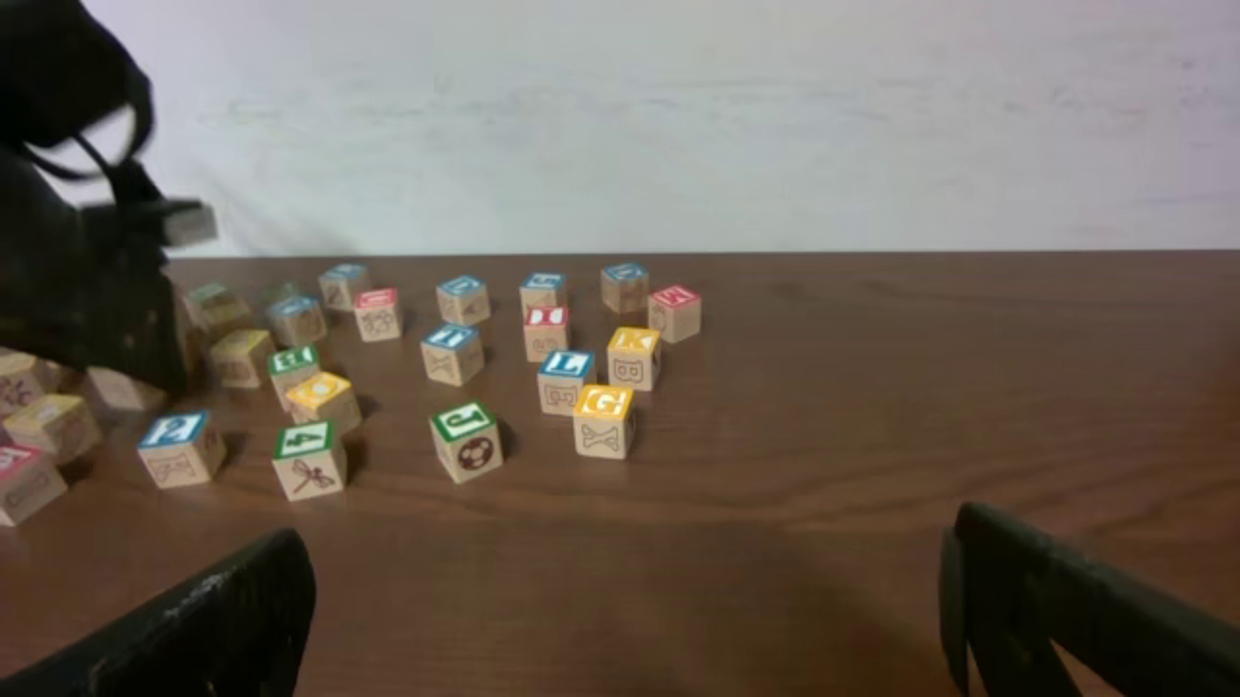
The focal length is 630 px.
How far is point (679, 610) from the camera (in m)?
0.275
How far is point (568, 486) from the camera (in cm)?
34.5
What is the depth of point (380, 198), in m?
0.616
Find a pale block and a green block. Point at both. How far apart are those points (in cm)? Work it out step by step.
Pale block: at (183, 452), depth ≈ 34.5 cm
Green block: at (471, 417), depth ≈ 35.2 cm
Difference across the image ≈ 16.0 cm
Depth difference = 35.2 - 34.5 = 0.7 cm
Straight-line distance = sqrt(difference across the image^2 + depth difference^2) = sqrt(16.0^2 + 0.7^2) = 16.0 cm
